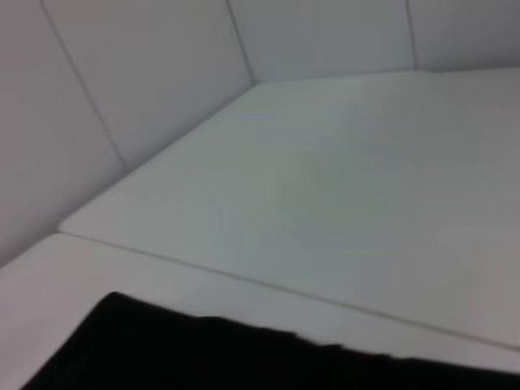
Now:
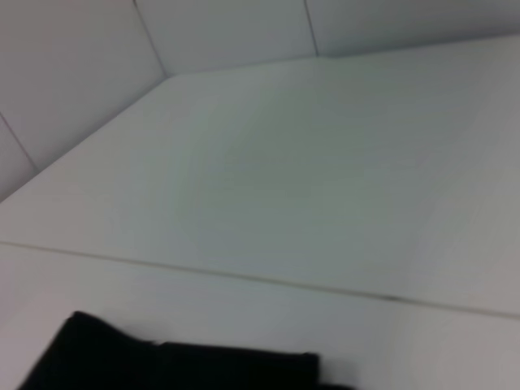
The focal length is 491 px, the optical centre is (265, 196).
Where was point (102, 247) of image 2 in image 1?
[191, 254]
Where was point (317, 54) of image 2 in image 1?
[416, 68]
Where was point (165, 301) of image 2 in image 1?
[257, 320]
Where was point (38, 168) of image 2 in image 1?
[128, 167]
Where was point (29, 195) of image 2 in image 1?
[120, 193]
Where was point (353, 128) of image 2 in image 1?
[461, 151]
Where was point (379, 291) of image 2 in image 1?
[502, 340]
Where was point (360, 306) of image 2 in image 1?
[481, 355]
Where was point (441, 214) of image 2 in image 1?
out of view
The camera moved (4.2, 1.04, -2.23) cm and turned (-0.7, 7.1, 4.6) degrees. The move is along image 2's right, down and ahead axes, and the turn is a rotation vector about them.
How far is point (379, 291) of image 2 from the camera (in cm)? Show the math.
Same point in image 1: (502, 340)
Lens distortion: small
Corrected for the turn = (502, 340) rotated by (0.7, -7.1, -4.6) degrees = (440, 310)
Shift in x = 440 − 379 = 61 px
Pixels from centre = 440 − 265 = 175 px
Depth = (focal length × move right − pixels from centre × move ahead) ÷ shift = (491 × 4.2 − 175 × (-2.23)) ÷ 61 = (2062.2 − (-390.25)) ÷ 61 = 2452.45 ÷ 61 = 40.2 cm
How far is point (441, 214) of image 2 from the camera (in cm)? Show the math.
Same point in image 1: out of view, so can't triangulate
Estimated depth ≈ 46.9 cm
